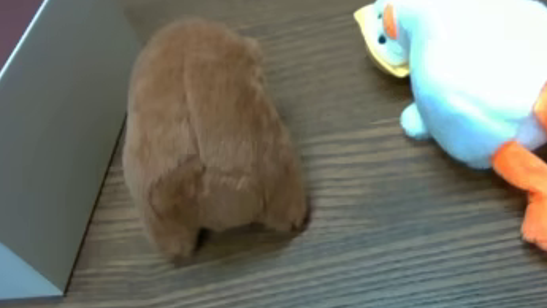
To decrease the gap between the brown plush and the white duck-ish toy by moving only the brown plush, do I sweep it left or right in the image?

Right.

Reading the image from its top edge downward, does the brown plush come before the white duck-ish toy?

No.

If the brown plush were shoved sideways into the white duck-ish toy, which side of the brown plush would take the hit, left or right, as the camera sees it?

Right.

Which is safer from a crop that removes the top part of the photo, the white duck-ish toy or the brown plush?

The brown plush.

